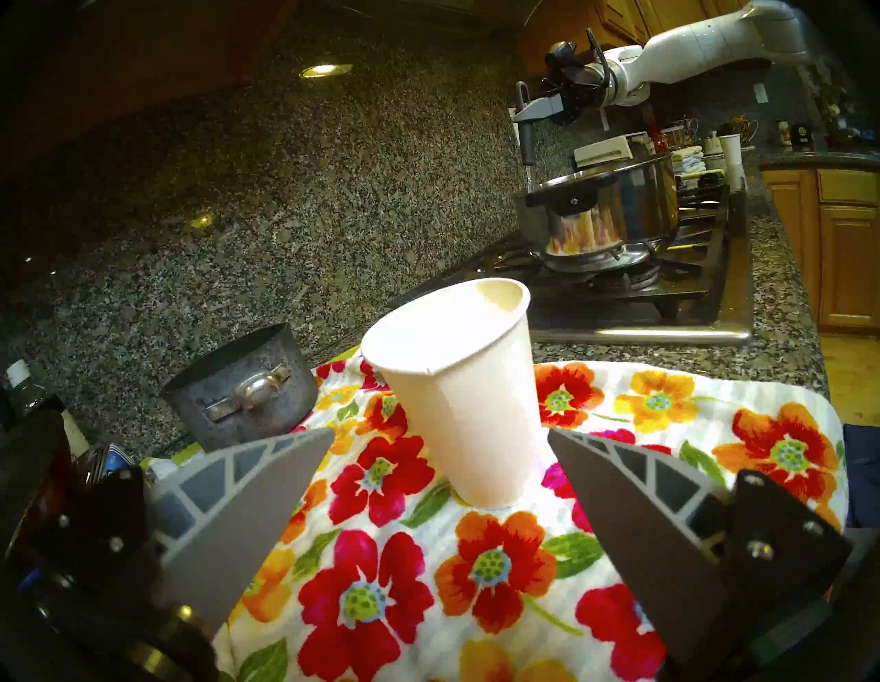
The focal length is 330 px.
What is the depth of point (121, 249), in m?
0.371
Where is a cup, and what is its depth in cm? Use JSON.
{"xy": [469, 406], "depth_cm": 13.5}
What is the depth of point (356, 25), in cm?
56.7
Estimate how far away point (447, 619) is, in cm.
13.3
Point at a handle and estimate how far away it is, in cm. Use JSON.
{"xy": [264, 384], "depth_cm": 30.7}
